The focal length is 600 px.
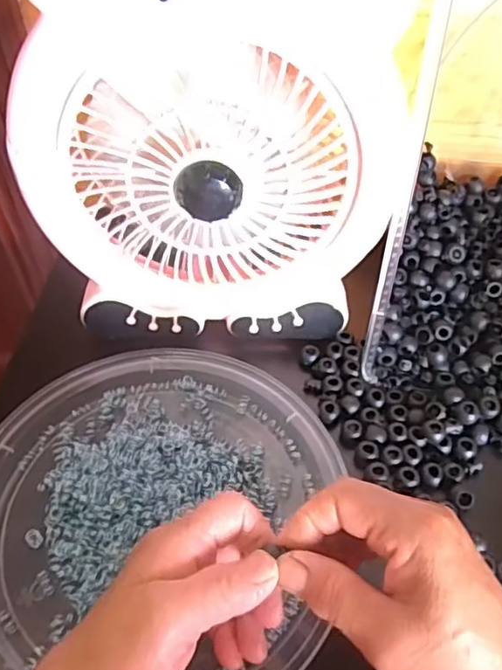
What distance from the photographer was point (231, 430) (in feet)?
1.364

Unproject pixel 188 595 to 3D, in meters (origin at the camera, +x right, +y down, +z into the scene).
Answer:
(-0.026, 0.106, 0.247)

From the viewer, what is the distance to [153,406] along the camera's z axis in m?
0.422

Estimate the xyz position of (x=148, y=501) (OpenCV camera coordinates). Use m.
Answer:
(-0.060, 0.098, 0.357)

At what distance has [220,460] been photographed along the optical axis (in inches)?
15.47

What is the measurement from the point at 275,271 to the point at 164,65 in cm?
15.5

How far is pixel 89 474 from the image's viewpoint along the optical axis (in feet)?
1.225

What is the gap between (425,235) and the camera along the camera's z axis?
1.502ft

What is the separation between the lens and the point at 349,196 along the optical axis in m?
0.390

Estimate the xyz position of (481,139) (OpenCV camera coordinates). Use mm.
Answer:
(184, -156, 471)

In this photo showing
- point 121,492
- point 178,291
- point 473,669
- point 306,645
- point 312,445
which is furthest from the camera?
point 178,291

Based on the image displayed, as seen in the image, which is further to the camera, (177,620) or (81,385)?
(81,385)

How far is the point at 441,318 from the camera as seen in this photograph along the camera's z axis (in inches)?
17.30

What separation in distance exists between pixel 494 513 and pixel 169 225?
0.285m

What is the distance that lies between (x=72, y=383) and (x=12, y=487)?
0.260 feet

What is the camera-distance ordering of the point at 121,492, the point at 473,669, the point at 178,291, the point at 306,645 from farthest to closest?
the point at 178,291 → the point at 121,492 → the point at 306,645 → the point at 473,669

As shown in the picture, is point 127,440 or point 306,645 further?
point 127,440

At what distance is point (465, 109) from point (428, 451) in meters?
0.262

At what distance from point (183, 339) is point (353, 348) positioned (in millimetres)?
130

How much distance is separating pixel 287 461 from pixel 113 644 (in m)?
0.188

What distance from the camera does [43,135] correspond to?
361mm

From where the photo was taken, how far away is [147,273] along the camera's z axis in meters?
0.429

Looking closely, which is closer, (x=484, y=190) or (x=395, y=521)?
(x=395, y=521)
